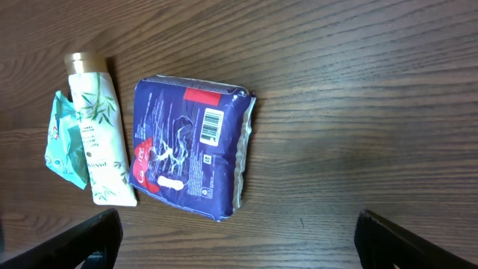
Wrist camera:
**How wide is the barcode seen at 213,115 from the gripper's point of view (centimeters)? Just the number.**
1.7

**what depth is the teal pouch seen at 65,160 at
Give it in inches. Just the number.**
13.8

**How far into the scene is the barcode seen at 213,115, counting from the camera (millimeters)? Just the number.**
225

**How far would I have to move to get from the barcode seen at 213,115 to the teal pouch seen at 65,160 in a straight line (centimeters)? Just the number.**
26.6

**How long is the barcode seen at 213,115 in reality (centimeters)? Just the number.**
3.2

